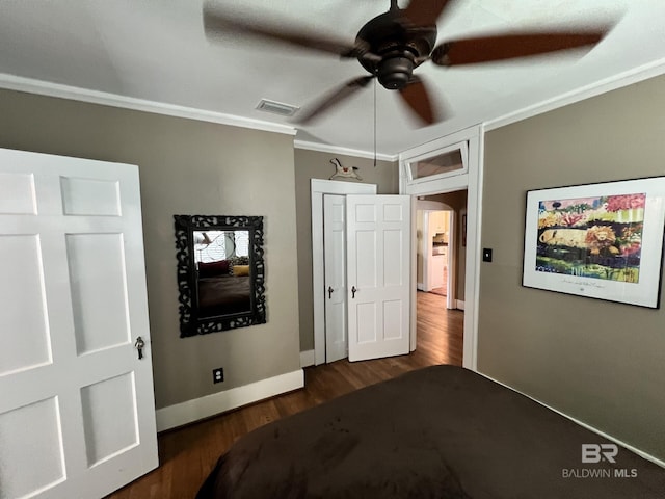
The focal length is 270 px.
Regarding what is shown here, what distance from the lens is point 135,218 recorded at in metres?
1.69

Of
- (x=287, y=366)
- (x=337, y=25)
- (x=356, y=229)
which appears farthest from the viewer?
(x=356, y=229)

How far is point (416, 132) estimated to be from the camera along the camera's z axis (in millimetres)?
2648

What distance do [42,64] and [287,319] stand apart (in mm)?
2334

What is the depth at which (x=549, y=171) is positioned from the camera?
2.08m

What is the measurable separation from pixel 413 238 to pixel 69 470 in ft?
11.1

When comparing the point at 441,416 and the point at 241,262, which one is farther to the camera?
the point at 241,262

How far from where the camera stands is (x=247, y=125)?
2309mm

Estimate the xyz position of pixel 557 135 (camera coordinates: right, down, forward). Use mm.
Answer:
(1679, -849, 2025)

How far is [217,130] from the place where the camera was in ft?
7.26

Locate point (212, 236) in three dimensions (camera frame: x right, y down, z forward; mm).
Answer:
(-978, -106, 2213)

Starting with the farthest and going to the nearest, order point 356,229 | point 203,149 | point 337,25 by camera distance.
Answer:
point 356,229, point 203,149, point 337,25

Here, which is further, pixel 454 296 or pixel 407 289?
pixel 454 296

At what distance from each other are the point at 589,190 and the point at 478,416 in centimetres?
168

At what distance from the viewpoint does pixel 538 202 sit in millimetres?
2119

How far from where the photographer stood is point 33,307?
54.6 inches

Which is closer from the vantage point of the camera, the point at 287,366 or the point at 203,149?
the point at 203,149

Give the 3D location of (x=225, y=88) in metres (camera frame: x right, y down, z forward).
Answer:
(-0.71, -1.07, 1.80)

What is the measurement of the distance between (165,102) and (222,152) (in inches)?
19.2

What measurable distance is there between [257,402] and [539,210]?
289cm

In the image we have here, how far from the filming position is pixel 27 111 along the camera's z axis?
166cm

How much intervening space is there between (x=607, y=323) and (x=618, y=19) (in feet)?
5.70

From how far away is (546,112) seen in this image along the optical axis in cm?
207
